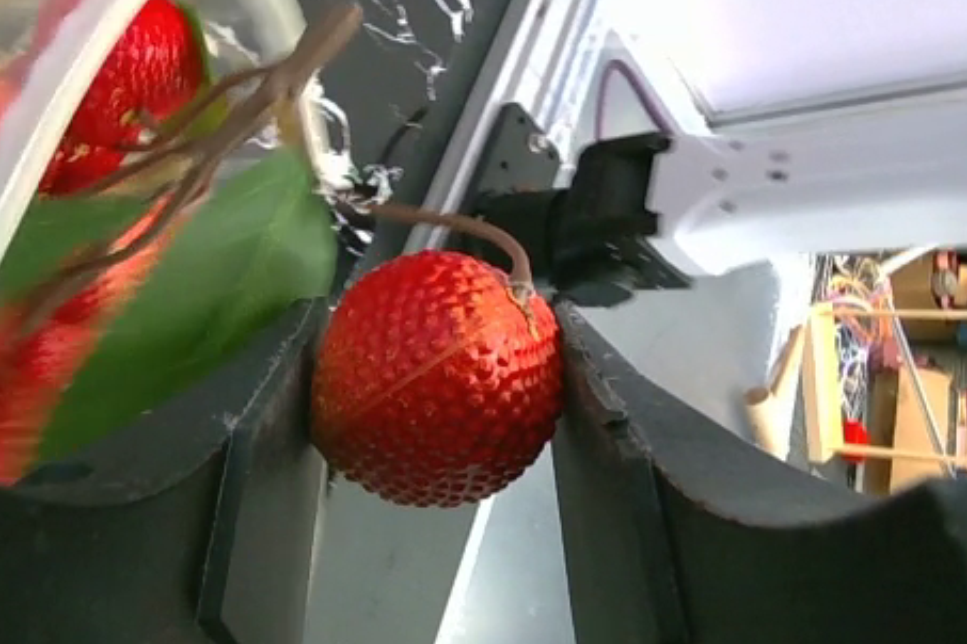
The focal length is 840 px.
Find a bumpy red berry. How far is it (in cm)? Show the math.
Location: (436, 391)
Endpoints: (436, 252), (436, 504)
Span in the image = 504 - 252 = 252 px
Physical span ~ 3.6 cm
Distance from the camera = focal length * physical span / span in the image = 840 * 3.6 / 252 = 12.0 cm
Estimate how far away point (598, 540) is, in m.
0.061
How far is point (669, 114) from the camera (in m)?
0.771
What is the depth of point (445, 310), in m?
0.116
